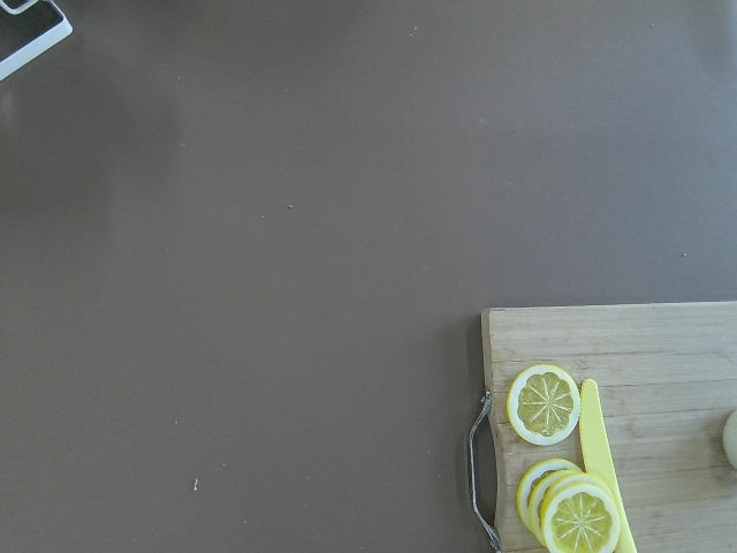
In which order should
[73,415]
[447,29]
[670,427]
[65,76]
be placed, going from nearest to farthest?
[73,415] → [65,76] → [670,427] → [447,29]

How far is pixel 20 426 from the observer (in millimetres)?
350

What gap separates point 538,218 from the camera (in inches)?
17.28

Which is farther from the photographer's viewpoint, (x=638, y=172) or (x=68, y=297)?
(x=638, y=172)

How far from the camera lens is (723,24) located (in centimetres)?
50.0

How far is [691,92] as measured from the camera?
48.3cm

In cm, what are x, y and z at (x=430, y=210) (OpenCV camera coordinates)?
(4.8, -5.5, 42.2)

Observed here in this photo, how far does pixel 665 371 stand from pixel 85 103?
19.02 inches

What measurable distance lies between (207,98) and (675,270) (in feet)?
1.33

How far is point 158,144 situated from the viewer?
0.39 metres

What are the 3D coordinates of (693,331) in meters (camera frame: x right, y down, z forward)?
(0.263, 0.042, 0.432)

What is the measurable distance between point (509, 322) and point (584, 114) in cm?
19.9

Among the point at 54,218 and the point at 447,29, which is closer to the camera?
the point at 54,218

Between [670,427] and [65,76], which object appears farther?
[670,427]

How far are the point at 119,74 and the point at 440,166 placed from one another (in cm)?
25.1

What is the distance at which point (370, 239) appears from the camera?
16.15 inches

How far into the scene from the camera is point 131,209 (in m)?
0.38

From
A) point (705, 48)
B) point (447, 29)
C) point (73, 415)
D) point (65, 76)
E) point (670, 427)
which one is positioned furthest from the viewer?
point (705, 48)

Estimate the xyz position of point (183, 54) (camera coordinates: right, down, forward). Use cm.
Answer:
(-14.0, -16.9, 40.3)

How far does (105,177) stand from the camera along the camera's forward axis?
1.250ft

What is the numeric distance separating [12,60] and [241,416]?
0.30 meters

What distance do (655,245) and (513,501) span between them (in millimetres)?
246

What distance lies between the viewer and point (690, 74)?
0.48m
